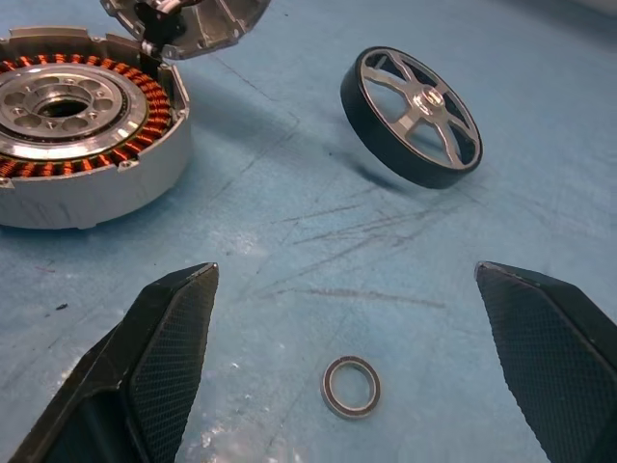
Input: What's the camera's distance to the spot at 288,297? A rough figure will do.
Output: I'd estimate 146 millimeters.
Input: Depth ordering question: the spot at 367,258 in front of the spot at 109,318 relative to the camera? True or false?
Output: false
Input: What distance is the spot at 178,161 from the camera at? A rough figure will do.
Output: The depth is 149 millimeters.
Input: What depth would a depth sensor at the camera report for the spot at 522,399? A rough figure will do.
Output: Somewhere near 82 millimeters.
Input: Who's farther from the camera here, the spot at 544,285 or the spot at 279,350?
Output: The spot at 279,350 is deeper.
Input: Measure how far the spot at 279,350 and the spot at 178,161 are from each other. A rough figure will do.
Output: Estimated: 82 millimeters.
